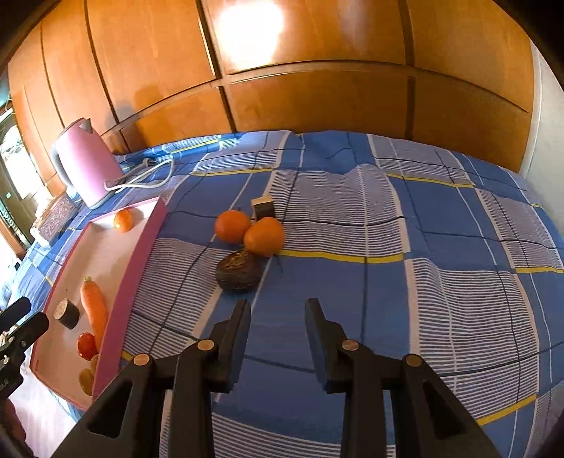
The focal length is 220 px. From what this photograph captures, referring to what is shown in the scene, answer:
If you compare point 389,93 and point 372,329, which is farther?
point 389,93

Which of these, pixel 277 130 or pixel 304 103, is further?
pixel 277 130

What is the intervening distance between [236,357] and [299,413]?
8.6cm

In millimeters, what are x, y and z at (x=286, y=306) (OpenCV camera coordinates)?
(8, 52, 178)

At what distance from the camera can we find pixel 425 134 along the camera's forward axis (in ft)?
1.113

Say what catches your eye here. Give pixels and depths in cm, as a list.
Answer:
- pink tray (139, 267): 22.2 cm
- dark avocado (239, 271): 18.7 cm

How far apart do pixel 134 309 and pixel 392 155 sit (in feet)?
1.408

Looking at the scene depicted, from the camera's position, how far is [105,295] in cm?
21.1

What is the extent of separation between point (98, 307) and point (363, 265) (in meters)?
0.289

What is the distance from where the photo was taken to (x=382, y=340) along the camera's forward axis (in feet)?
0.457

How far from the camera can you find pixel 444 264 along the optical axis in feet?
0.563

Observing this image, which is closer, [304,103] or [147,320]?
[147,320]

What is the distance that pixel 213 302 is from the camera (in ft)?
0.623

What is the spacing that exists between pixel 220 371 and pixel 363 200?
24.5 centimetres

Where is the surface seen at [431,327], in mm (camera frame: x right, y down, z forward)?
(124, 66, 132)

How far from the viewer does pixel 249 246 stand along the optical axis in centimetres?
20.7

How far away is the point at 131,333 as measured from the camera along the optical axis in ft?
0.567

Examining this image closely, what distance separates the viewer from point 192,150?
0.484m
